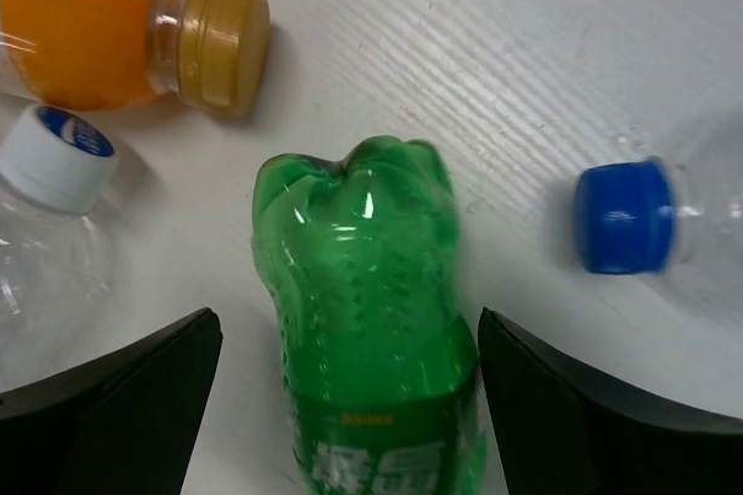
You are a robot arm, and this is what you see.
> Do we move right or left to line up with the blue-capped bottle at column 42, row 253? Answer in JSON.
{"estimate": "left"}
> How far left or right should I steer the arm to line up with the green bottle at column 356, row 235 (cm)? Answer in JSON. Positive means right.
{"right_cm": 0.3}
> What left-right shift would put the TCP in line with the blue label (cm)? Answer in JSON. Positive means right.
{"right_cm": -9.2}
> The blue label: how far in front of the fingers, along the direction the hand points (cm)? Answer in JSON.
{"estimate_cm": 5.0}
